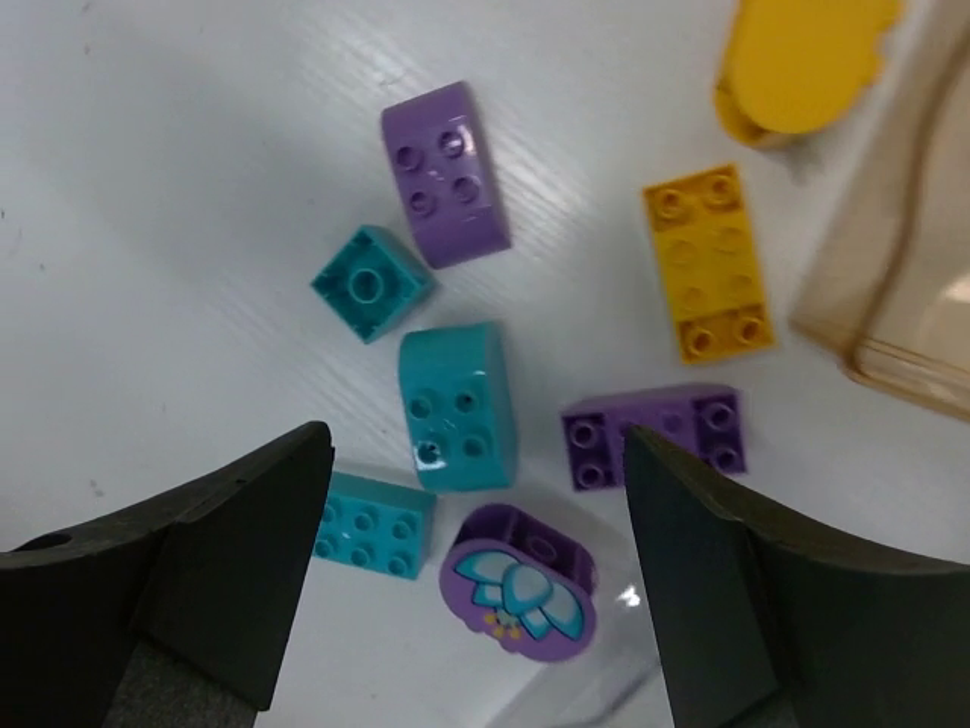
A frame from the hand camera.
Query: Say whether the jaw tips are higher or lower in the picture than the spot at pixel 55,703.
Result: higher
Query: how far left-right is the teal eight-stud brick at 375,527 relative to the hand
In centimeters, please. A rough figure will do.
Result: 4 left
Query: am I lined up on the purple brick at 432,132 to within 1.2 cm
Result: no
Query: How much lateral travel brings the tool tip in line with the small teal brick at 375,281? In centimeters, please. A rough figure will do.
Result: 4 left
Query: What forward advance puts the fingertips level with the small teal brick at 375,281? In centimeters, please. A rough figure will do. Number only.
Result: 8
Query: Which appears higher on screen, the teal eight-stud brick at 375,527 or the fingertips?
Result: the fingertips
